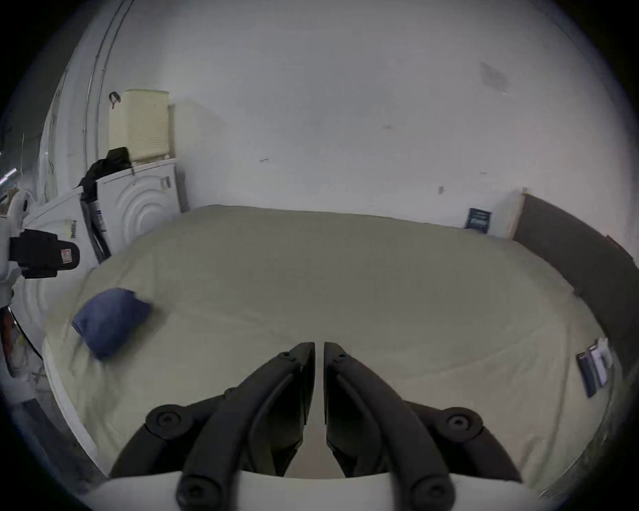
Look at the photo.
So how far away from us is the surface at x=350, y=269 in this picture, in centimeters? 49.7 cm
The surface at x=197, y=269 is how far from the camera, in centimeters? 46.5 cm
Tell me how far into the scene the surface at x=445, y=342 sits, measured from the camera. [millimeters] 287 mm
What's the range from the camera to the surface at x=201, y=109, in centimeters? 83.2 cm
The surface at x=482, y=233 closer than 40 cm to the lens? no
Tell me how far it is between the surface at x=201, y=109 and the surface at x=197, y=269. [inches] 42.7 in
